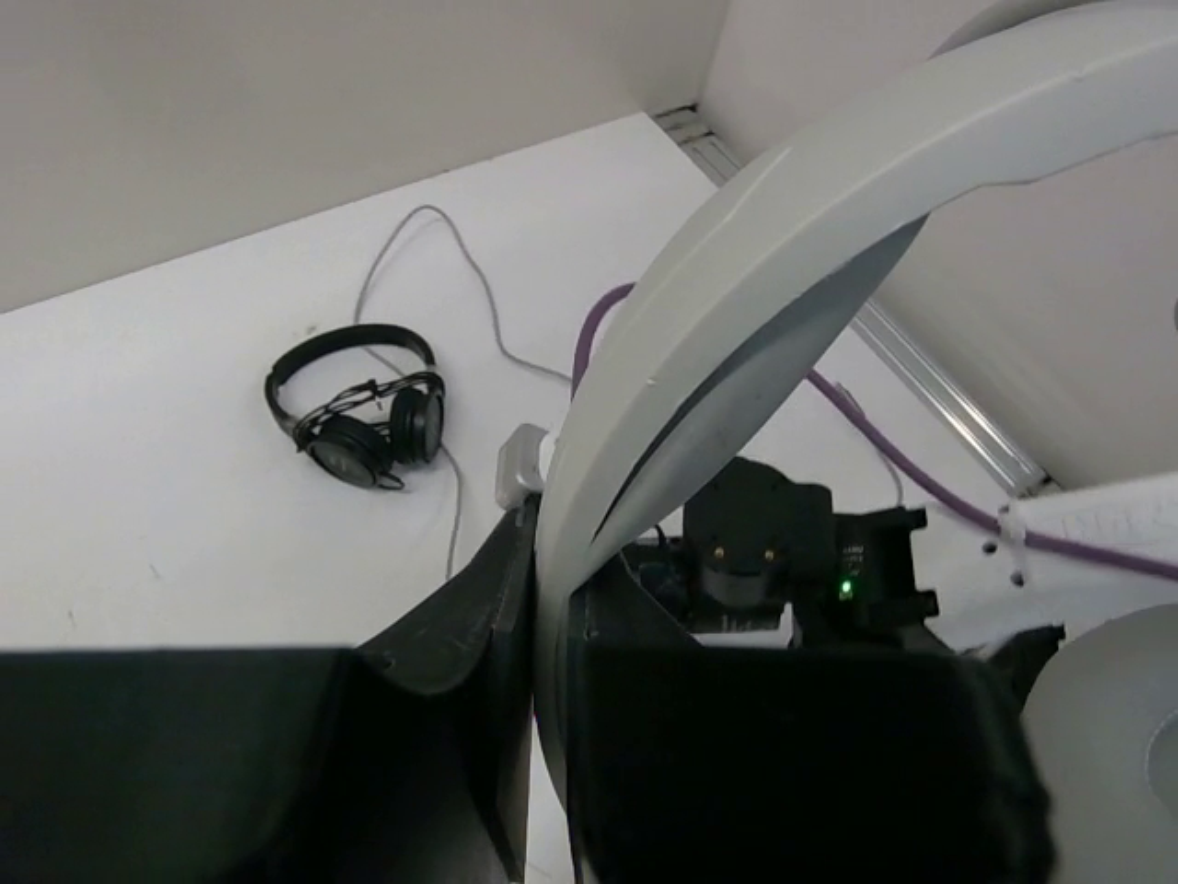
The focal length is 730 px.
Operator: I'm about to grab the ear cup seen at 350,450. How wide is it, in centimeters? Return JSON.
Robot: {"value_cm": 6.3}
